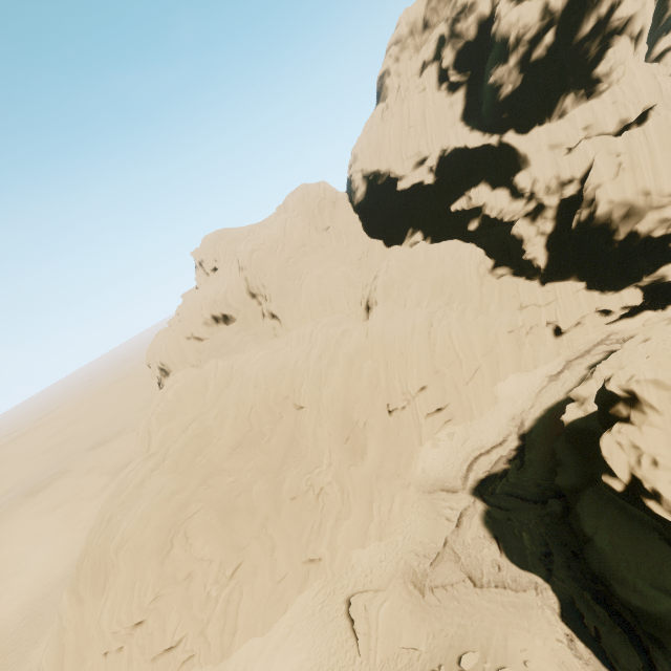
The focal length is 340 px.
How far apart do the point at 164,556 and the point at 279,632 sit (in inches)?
368

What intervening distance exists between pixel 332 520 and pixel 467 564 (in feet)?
32.6

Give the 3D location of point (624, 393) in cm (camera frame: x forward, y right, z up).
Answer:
(1427, 1228, -247)

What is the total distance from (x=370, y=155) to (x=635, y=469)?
4600 centimetres

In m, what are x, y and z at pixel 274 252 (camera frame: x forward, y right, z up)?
(47.66, -8.71, 11.84)

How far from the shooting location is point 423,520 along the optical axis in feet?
83.5

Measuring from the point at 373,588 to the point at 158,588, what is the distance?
13821mm

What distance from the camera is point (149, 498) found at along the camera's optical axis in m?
24.1

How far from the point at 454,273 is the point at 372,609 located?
3246cm

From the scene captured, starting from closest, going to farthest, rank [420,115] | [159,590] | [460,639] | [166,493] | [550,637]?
[550,637] → [460,639] → [159,590] → [166,493] → [420,115]

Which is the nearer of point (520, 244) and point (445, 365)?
point (445, 365)

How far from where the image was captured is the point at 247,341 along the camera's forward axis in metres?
41.0

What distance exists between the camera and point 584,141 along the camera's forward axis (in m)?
30.8

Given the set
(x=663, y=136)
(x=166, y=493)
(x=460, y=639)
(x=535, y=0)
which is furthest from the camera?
(x=535, y=0)

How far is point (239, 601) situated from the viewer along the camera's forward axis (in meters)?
23.6

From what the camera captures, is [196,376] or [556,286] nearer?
[196,376]

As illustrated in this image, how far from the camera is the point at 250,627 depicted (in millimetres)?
22953

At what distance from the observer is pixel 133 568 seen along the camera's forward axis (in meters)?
21.5

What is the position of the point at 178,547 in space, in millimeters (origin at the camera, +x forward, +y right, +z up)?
(22312, -10424, -14120)

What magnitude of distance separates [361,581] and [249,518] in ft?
30.0

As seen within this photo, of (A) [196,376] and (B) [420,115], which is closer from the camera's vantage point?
(A) [196,376]

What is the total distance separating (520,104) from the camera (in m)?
33.5

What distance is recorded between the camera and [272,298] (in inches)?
1663
